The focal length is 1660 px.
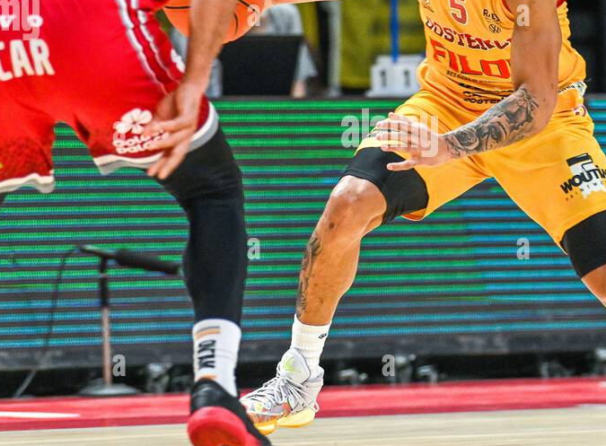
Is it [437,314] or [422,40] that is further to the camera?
[422,40]

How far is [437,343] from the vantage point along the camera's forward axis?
822cm

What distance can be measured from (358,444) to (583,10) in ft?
18.0

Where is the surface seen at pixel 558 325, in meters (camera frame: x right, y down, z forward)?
(1.30, 0.52, 8.38)

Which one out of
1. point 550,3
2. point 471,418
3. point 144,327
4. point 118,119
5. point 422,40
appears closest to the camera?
point 118,119

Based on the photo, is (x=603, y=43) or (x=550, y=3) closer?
(x=550, y=3)

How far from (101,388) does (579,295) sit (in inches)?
97.9

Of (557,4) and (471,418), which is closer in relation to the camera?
(557,4)

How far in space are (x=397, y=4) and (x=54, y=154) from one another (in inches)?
98.0

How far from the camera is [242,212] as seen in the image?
12.9ft

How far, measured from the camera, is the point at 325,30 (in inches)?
399

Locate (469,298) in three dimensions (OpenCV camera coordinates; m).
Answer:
(0.84, 0.38, 8.33)

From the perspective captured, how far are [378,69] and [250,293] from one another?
5.00ft

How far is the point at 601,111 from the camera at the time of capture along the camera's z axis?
28.1ft

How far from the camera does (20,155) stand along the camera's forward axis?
3908mm

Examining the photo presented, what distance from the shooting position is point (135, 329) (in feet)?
25.7

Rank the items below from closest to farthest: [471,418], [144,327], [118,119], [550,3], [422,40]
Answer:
1. [118,119]
2. [550,3]
3. [471,418]
4. [144,327]
5. [422,40]

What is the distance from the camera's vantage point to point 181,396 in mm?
7734

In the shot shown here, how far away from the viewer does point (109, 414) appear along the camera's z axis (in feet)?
22.1

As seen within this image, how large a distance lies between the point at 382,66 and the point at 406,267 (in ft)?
3.78

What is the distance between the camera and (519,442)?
551cm

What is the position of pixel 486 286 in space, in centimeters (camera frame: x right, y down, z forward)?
(93, 32, 837)

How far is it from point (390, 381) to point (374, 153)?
3177mm
